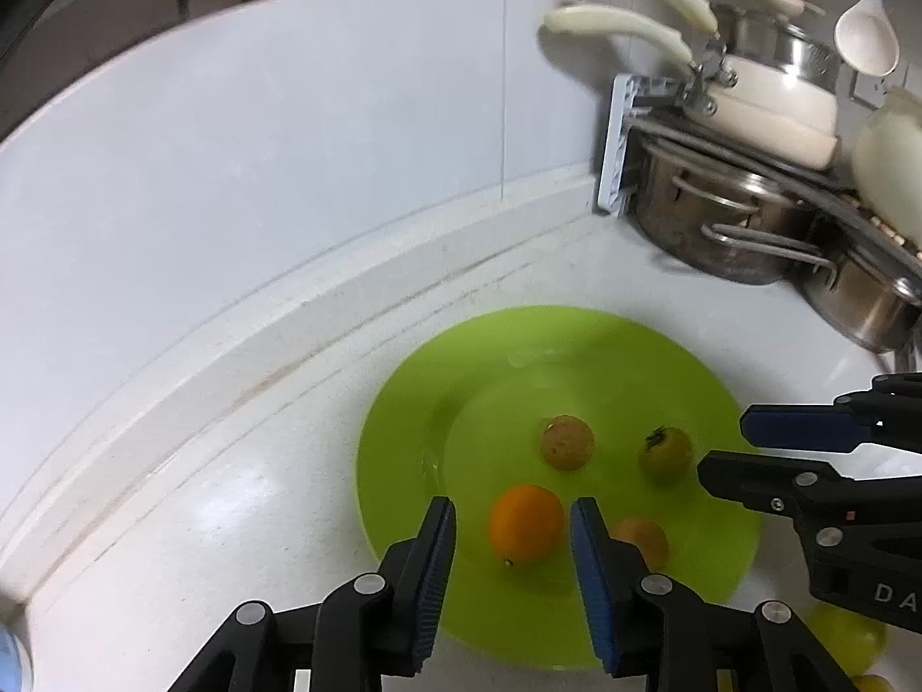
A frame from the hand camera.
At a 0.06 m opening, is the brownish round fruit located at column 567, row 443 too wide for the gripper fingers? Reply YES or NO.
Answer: NO
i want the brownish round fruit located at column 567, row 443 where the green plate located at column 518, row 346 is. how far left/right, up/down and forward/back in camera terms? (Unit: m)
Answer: 0.024 m left, 0.056 m up, 0.063 m forward
